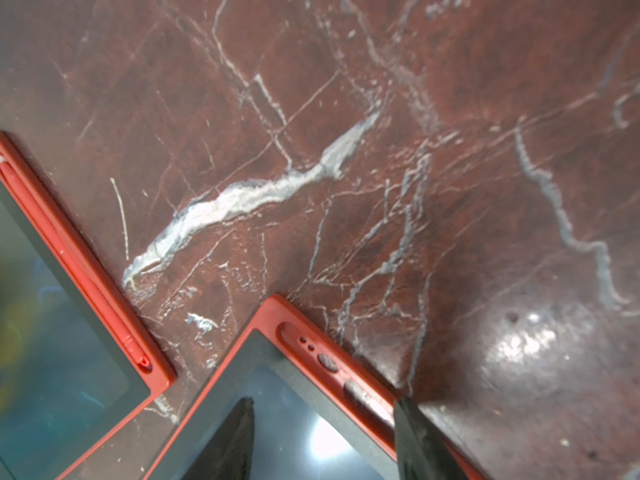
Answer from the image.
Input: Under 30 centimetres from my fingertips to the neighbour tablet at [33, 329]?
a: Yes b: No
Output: a
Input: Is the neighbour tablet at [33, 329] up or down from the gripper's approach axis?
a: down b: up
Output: a
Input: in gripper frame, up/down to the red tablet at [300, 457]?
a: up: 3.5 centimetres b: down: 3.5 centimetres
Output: b
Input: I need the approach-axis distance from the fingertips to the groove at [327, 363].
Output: 1.4 centimetres
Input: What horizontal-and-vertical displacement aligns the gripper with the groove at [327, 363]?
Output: Right: 0.1 centimetres, up: 0.6 centimetres
